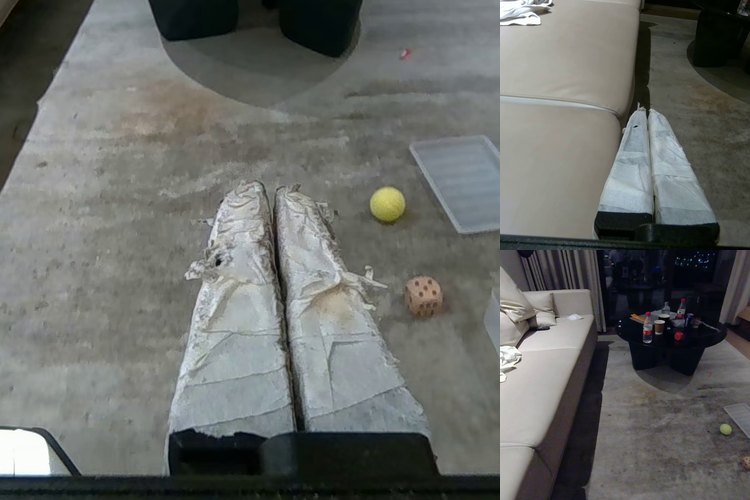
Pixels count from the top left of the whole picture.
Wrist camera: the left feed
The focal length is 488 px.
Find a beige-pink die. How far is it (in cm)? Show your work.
Position in the image: (424, 296)
Endpoints: (421, 275), (426, 317)
Size in pixels = sqrt((426 - 421)^2 + (317 - 275)^2) = 42 px
True size: about 7.0 cm
Depth = focal length * true size / size in pixels = 488 * 7.0 / 42 = 81.3 cm
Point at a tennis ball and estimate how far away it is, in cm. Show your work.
Position in the image: (386, 204)
Endpoints: (369, 205), (406, 205)
Size in pixels = 406 - 369 = 37 px
True size: about 6.9 cm
Depth = focal length * true size / size in pixels = 488 * 6.9 / 37 = 91.0 cm
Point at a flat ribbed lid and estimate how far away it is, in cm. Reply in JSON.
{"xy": [475, 184], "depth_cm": 101.9}
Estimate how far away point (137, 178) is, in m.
1.089
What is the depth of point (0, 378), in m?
0.788
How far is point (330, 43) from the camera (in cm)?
135.8
